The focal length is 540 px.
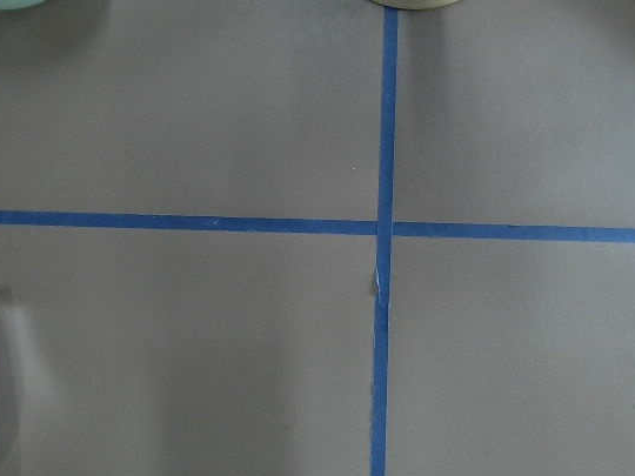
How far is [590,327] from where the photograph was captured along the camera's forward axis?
1.211 feet

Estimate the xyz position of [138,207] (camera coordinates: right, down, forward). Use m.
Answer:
(-0.127, -0.022, 0.386)

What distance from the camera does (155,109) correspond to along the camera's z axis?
0.390 m

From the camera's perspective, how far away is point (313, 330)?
375 mm

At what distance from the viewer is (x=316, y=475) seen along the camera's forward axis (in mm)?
368

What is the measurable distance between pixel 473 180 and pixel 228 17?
0.210m

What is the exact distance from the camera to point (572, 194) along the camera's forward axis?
37.6 cm

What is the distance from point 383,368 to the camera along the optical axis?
1.219 feet

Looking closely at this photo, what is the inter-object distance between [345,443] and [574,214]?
0.223 m

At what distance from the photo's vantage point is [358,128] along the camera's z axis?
15.14 inches

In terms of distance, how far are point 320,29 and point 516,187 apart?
178mm

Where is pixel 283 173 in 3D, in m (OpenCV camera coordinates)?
(-0.024, -0.046, 0.384)

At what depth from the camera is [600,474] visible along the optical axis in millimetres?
362

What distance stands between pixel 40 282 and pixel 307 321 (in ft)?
0.623

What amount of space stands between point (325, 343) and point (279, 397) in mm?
48

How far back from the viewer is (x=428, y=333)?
14.66 inches

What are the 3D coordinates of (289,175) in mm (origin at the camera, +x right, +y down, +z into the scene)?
(-19, -44, 384)

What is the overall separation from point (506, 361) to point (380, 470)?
0.113 m
